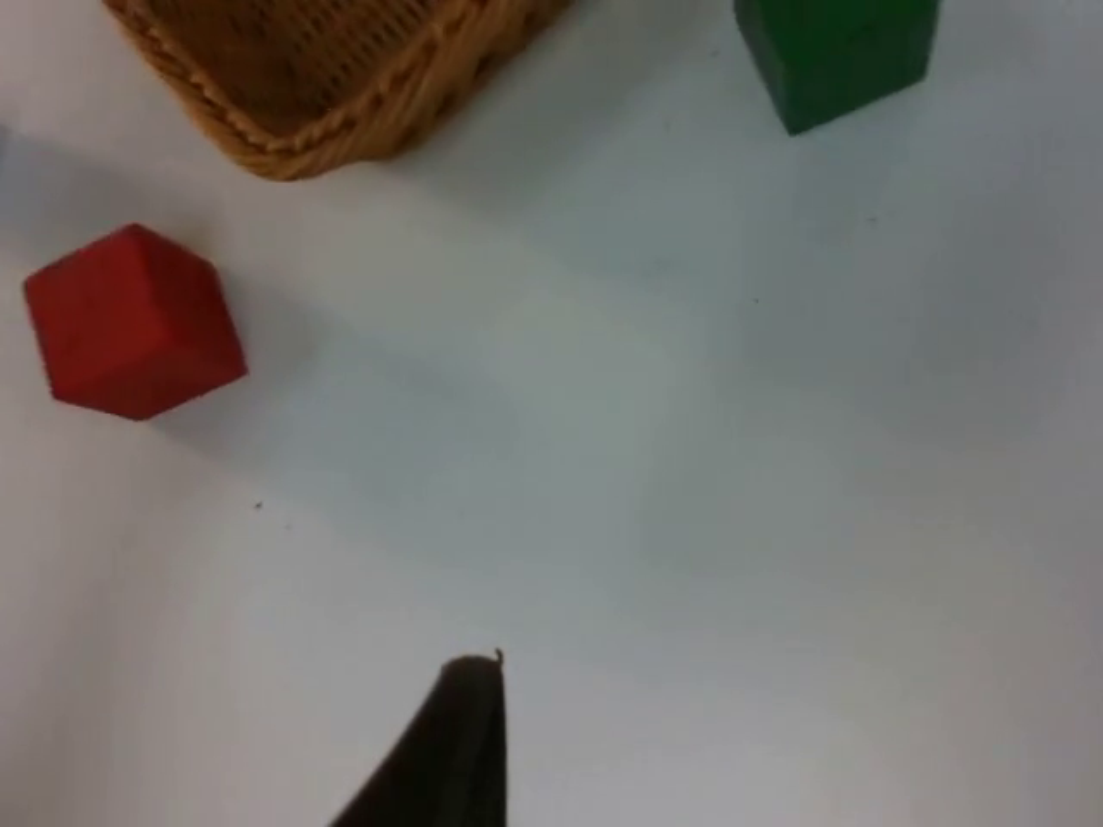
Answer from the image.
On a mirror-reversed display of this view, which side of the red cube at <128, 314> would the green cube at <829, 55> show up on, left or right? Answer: left
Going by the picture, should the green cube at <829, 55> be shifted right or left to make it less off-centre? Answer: left
